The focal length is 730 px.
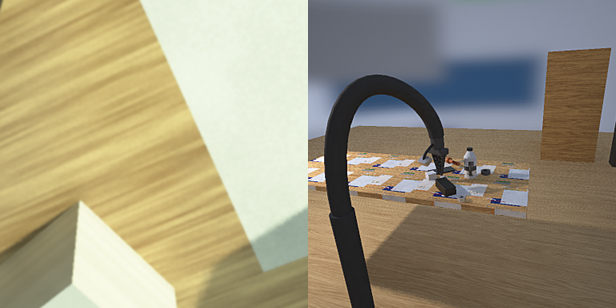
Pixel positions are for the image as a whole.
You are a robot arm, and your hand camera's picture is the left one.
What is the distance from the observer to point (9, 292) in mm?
133

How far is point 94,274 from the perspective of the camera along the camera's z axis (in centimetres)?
12.5

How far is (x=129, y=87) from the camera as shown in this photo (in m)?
0.13

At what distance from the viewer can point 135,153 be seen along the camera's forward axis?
0.14m

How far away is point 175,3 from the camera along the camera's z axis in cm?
12.8

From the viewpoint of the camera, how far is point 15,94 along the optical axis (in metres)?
0.13
